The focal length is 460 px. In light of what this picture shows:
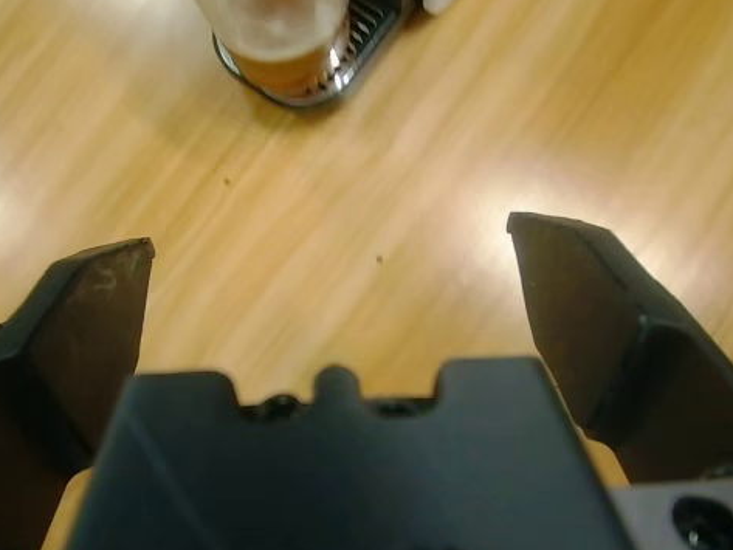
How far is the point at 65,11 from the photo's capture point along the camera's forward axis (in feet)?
0.884

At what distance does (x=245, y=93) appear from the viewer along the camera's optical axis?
0.263m

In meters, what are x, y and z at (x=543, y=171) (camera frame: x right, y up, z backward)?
(0.095, 0.056, -0.257)

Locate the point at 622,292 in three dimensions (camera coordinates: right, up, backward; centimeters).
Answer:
(4.3, -0.3, -8.3)

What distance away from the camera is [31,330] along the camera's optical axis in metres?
0.070

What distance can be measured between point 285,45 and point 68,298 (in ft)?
0.523

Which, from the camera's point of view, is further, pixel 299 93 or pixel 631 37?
pixel 631 37

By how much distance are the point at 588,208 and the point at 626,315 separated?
193mm

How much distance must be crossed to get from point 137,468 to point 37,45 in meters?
0.328

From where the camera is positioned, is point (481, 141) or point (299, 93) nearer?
point (299, 93)

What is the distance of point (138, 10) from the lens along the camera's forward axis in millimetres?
270

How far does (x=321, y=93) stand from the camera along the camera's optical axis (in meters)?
0.236

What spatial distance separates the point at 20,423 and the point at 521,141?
0.836 ft

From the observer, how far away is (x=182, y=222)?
25.3cm

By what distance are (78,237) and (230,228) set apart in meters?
0.089

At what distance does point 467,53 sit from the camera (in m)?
0.266

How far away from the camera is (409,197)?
0.255 metres

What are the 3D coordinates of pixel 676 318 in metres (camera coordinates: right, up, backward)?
(0.049, -0.007, -0.077)

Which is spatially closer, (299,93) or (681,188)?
(299,93)

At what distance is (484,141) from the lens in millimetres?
259
